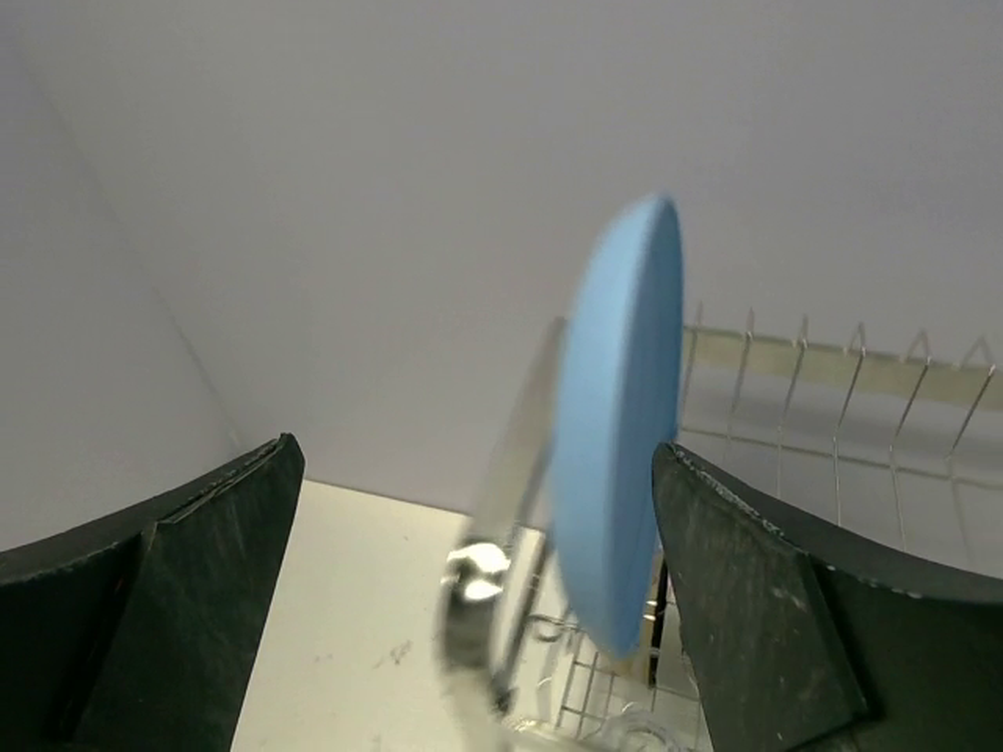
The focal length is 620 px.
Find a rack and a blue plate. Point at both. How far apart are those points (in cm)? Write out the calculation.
Rack: at (879, 442), depth ≈ 49.1 cm
Blue plate: at (618, 383), depth ≈ 18.8 cm
Offset in the image plane ≈ 27.6 cm
Depth offset = 49.1 - 18.8 = 30.3 cm
Straight-line distance = √(offset in the image plane² + depth offset²) = √(27.6² + 30.3²) = 41.0 cm
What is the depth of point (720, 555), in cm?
10.4
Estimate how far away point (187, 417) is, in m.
0.693
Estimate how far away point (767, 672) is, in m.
0.087
